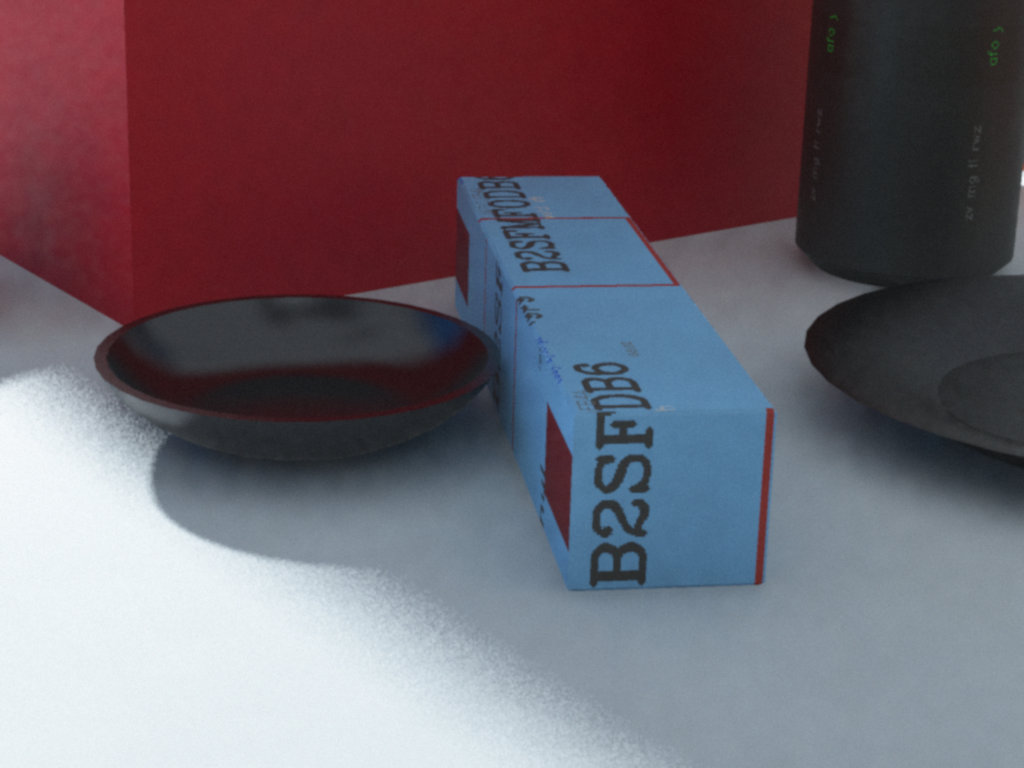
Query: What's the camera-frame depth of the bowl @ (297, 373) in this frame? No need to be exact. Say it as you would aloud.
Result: Fifty-five centimetres.
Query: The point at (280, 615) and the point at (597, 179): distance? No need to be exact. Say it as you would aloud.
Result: Twenty-three centimetres.
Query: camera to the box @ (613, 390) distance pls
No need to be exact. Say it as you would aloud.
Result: Forty-four centimetres.
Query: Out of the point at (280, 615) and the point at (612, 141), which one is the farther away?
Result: The point at (612, 141).
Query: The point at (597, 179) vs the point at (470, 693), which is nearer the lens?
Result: The point at (470, 693).
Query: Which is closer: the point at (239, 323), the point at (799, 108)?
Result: The point at (239, 323).
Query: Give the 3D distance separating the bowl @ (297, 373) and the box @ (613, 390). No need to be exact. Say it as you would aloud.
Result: Thirteen centimetres.
